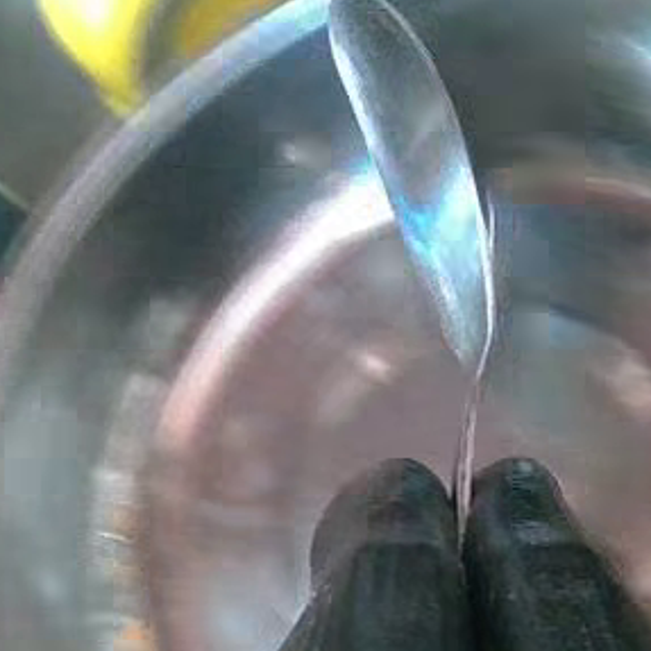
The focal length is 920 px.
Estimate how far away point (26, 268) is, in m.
0.14
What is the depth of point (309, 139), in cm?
14.7
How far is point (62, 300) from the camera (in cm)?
14.6
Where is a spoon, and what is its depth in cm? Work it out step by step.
Pixel: (418, 166)
Opposite edges: (407, 253), (492, 229)
Apparent span = √((492 - 407)² + (253 - 229)²) = 88 px
Physical span ≈ 1.2 cm
Distance from the camera = focal length · physical span / apparent span = 920 · 1.2 / 88 = 12.5 cm
